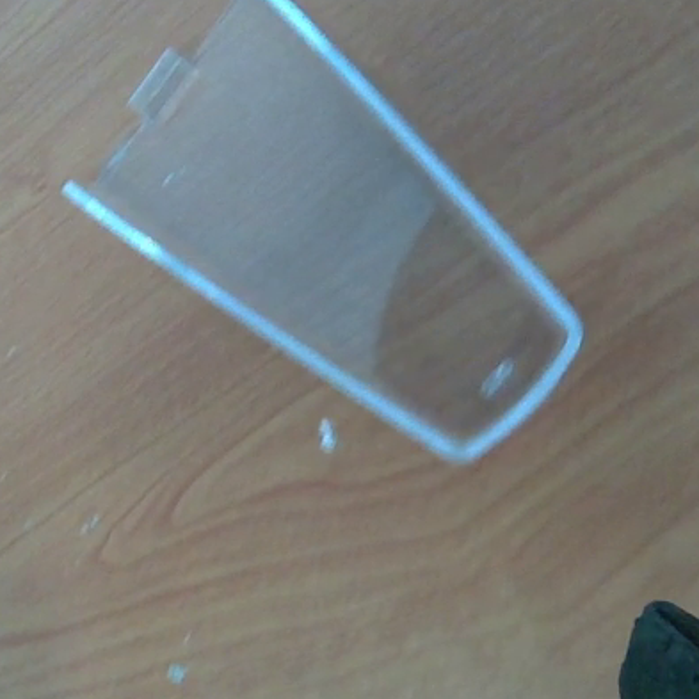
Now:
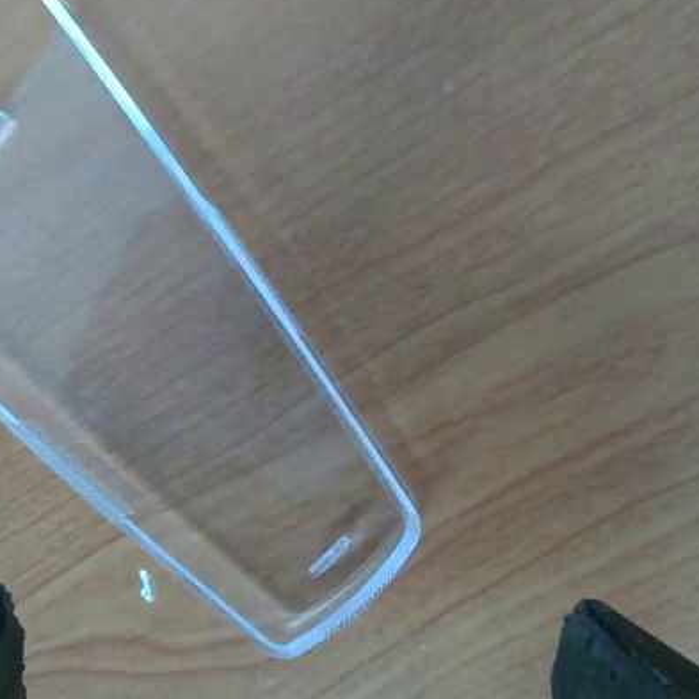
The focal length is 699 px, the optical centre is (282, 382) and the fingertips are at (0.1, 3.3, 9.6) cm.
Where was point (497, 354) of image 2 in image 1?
[635, 201]
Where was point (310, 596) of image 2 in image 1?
[480, 418]
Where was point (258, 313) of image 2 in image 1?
[425, 188]
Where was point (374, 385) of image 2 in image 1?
[526, 240]
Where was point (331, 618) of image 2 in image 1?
[504, 422]
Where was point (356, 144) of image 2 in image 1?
[498, 49]
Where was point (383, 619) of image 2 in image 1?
[547, 433]
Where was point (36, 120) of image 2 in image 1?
[218, 65]
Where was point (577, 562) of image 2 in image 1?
out of view
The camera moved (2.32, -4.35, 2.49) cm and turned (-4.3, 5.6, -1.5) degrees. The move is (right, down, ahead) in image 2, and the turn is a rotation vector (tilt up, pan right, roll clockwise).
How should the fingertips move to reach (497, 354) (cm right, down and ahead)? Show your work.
Same point in image 1: (635, 201)
Lens distortion: small
With the camera's turn undone = (635, 201) rotated by (4.3, -5.6, 1.5) degrees = (565, 161)
Parallax in y = 161 - 354 = -193 px
Pixels from centre = 161 - 382 = -221 px
Depth = (focal length × move down - pixels from centre × move ahead) / parallax = (699 × (-4.35) - (-221) × 2.49) / (-193) = (-3040.65 - (-550.29)) / (-193) = -2490.36 / (-193) = 12.9 cm
Right of the camera = (x - centre x) × depth / focal length = (497 - 282) × 12.9 / 699 = 4.0 cm
Down from the camera = (y - centre y) × depth / focal length = (354 - 382) × 12.9 / 699 = -0.5 cm
Offset = (right, down, depth) - fingertips = (4.0, -0.5, 12.9) - (0.1, 3.3, 9.6) = (3.9, -3.8, 3.3) cm
Would the fingertips close on that exact spot? no
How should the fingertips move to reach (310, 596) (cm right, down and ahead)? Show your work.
Same point in image 1: (480, 418)
Lens distortion: small
With the camera's turn undone = (480, 418) rotated by (4.3, -5.6, 1.5) degrees = (407, 369)
Parallax in y = 369 - 596 = -227 px
Pixels from centre = 369 - 382 = -13 px
Depth = (focal length × move down - pixels from centre × move ahead) / parallax = (699 × (-4.35) - (-13) × 2.49) / (-227) = (-3040.65 - (-32.37)) / (-227) = -3008.28 / (-227) = 13.3 cm
Right of the camera = (x - centre x) × depth / focal length = (310 - 282) × 13.3 / 699 = 0.5 cm
Down from the camera = (y - centre y) × depth / focal length = (596 - 382) × 13.3 / 699 = 4.1 cm
Offset = (right, down, depth) - fingertips = (0.5, 4.1, 13.3) - (0.1, 3.3, 9.6) = (0.4, 0.8, 3.7) cm
Would the fingertips close on that exact spot? no
